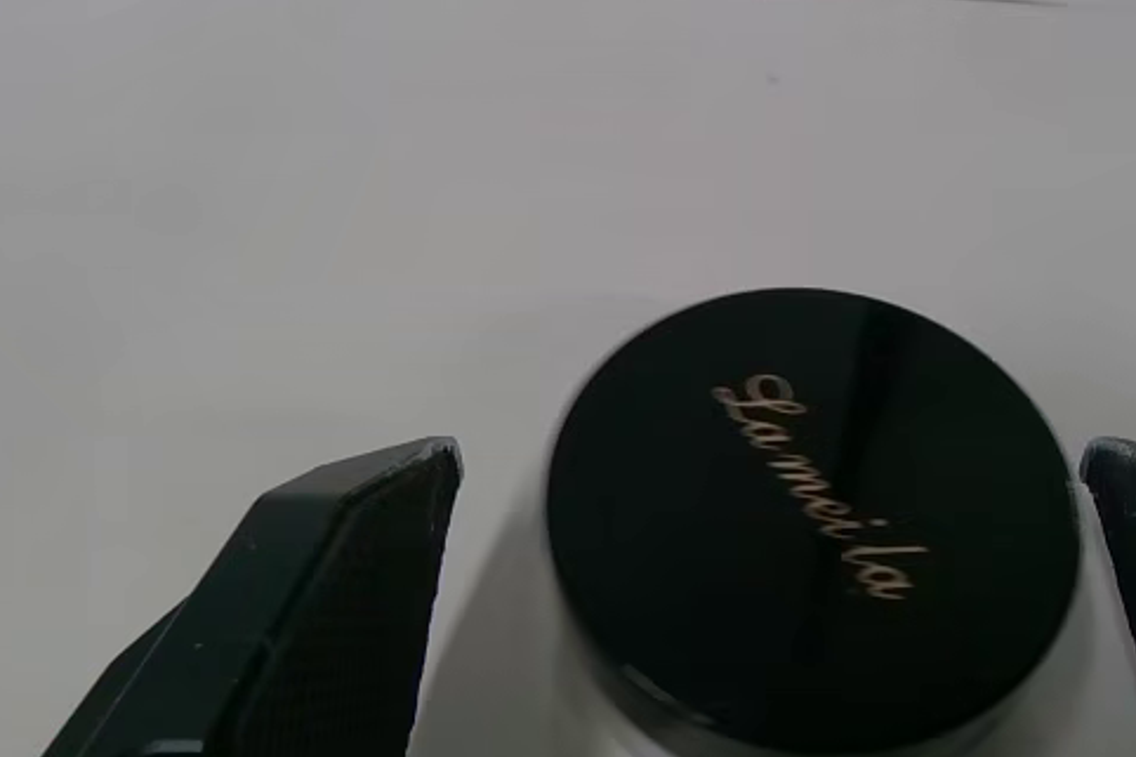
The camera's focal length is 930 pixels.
- What's the depth of the compact in this frame? Reply in plain English.
- Along the camera's viewing axis, the compact is 90 mm out.
- Does the compact measure less than 72 mm from side to side? Answer yes or no.
- Yes.
